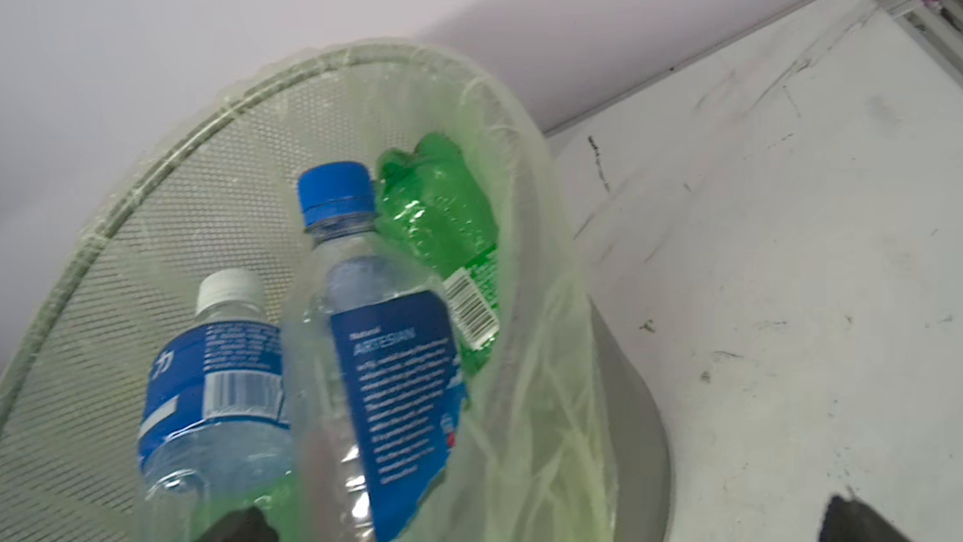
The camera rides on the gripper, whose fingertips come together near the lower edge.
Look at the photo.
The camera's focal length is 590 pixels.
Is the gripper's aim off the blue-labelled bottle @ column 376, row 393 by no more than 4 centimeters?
no
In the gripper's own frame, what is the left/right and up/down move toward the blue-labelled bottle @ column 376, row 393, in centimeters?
You'd move 5.8 centimeters to the left and 5.9 centimeters down.
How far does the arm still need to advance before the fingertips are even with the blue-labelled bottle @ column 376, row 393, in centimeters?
Around 9.3 centimeters forward.
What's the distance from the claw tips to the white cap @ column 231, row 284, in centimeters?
That's about 24.5 centimeters.
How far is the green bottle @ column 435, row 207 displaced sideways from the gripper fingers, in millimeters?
51 millimeters to the left.
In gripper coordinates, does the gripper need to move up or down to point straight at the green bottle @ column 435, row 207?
For pointing at the green bottle @ column 435, row 207, the required vertical shift in the gripper frame is down.
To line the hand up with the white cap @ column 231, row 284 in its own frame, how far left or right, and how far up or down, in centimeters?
To line the gripper up with the white cap @ column 231, row 284 in its own frame, it should move 15.2 centimeters to the left and 7.4 centimeters down.
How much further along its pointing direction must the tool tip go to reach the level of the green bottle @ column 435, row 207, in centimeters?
About 18.8 centimeters, forward only.
